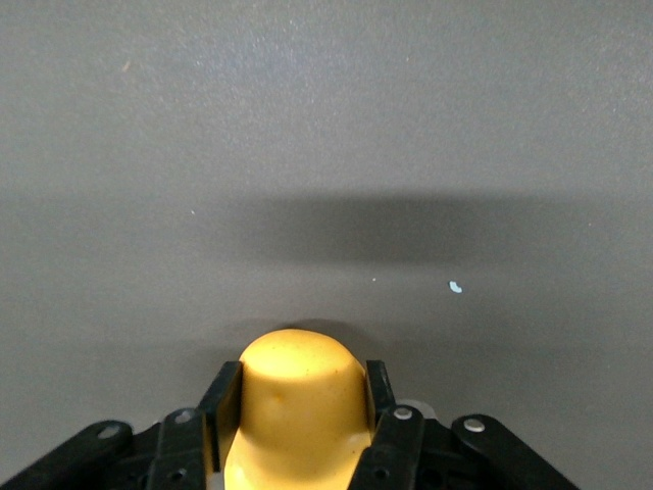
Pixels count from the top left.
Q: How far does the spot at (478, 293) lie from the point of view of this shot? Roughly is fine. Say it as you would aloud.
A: one hundred sixty-nine millimetres
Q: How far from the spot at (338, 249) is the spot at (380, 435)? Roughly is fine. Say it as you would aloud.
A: eighty millimetres
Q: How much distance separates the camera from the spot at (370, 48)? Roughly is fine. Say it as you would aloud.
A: one hundred forty-eight millimetres
